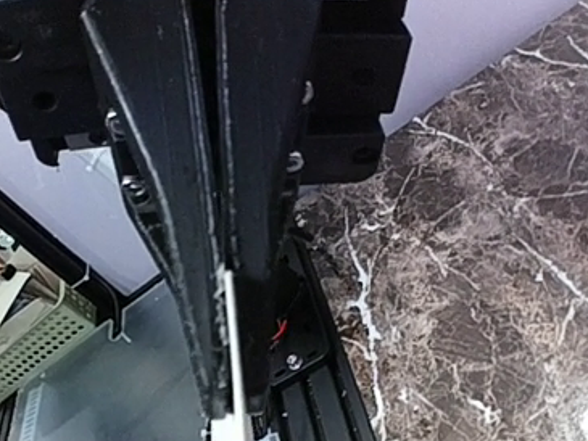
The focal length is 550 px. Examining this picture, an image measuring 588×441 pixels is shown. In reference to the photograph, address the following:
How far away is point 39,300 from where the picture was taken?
0.706 meters

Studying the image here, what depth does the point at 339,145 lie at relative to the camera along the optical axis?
15.1cm

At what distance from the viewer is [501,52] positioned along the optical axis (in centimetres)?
67.8

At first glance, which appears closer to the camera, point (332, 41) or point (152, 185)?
point (152, 185)

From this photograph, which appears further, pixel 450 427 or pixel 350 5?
pixel 450 427

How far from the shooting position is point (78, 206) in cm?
69.0

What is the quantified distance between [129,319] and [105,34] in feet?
2.237

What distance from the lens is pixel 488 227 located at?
1.564 ft

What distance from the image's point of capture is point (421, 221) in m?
0.535

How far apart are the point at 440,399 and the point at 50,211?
21.44 inches

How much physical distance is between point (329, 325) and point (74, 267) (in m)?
0.402

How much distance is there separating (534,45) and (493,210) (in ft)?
0.885

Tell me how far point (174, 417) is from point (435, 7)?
22.09 inches

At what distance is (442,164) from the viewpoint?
0.574m

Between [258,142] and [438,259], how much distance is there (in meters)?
0.419

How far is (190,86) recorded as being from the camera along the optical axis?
3.76 inches

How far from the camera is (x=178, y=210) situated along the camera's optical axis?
88mm

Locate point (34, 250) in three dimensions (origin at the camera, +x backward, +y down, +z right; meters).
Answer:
(-0.686, 0.035, -0.348)

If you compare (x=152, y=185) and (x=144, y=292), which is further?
(x=144, y=292)

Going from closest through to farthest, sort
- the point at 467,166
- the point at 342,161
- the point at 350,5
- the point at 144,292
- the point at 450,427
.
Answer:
1. the point at 350,5
2. the point at 342,161
3. the point at 450,427
4. the point at 467,166
5. the point at 144,292

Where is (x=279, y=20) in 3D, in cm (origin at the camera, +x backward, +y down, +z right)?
(-10.2, -3.8, -0.2)

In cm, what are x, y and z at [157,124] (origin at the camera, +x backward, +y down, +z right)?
(-9.2, -1.7, -2.3)

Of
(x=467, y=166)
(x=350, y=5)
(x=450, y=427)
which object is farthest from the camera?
(x=467, y=166)
